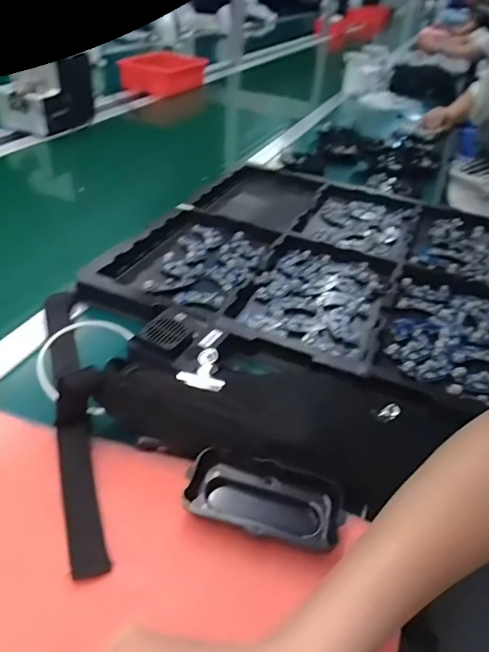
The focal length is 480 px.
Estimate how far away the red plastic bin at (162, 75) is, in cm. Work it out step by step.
Edges: (118, 69), (207, 63)
Actual size ≈ 27.1 cm
Size in the image = √((207 - 118)² + (69 - 63)²) = 89 px
Depth = focal length × actual size / size in the image = 480 × 27.1 / 89 = 146.2 cm
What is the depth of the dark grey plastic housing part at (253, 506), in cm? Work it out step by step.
Edges: (188, 477), (343, 520)
Actual size ≈ 11.7 cm
Size in the image = √((343 - 188)² + (520 - 477)²) = 161 px
Depth = focal length × actual size / size in the image = 480 × 11.7 / 161 = 34.9 cm
